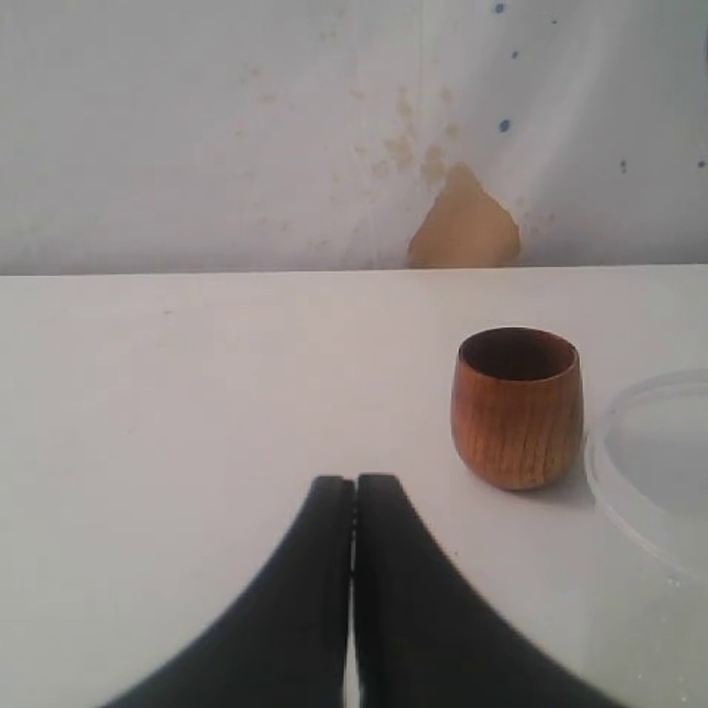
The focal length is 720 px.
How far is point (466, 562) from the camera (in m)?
0.323
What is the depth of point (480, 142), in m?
0.647
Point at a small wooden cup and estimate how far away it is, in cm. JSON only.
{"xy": [518, 384], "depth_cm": 37.8}
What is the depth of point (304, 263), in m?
0.739
